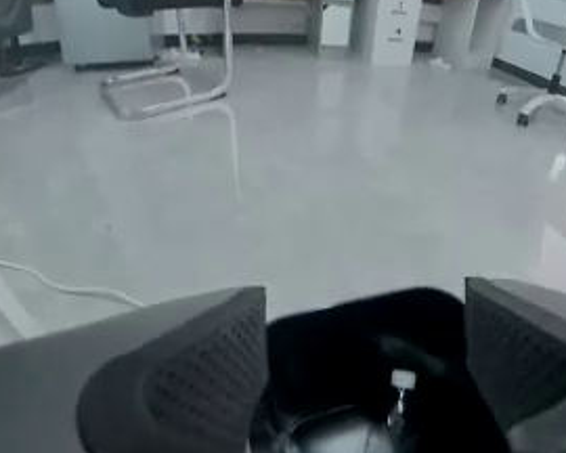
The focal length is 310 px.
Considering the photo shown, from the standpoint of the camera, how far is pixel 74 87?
1.432m

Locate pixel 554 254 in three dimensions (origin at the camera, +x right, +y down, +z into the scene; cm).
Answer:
(65.4, 11.4, 62.3)

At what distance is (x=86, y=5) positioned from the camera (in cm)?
133.7

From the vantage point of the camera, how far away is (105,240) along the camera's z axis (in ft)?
2.372

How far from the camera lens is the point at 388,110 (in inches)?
49.67

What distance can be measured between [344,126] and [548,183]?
0.777 metres

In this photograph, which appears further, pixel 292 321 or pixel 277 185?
pixel 277 185

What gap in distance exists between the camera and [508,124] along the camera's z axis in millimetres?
1171

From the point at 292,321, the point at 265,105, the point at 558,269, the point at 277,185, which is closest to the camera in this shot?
the point at 292,321

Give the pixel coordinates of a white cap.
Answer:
(405, 380)

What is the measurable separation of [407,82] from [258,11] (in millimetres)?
1232

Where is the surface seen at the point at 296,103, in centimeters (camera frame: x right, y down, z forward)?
(4.5, -51.9, 129.2)

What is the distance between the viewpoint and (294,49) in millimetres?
2051

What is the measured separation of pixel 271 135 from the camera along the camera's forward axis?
1079 millimetres

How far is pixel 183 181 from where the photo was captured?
2.914 feet

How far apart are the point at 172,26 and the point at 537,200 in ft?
7.842

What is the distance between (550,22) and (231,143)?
149.7 centimetres

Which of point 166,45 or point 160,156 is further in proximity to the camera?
point 166,45
